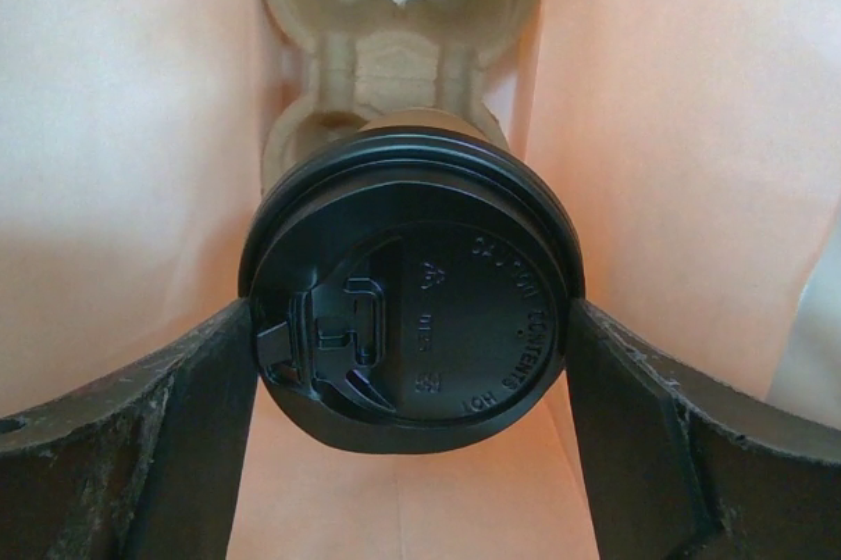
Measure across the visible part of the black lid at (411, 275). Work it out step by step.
Real span ≈ 7.9 cm
Edge pixels: (411, 128), (411, 452)
Apparent span = 452 - 128 = 324 px
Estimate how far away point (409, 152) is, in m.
0.132
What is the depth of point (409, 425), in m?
0.146
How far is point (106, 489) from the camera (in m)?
0.072
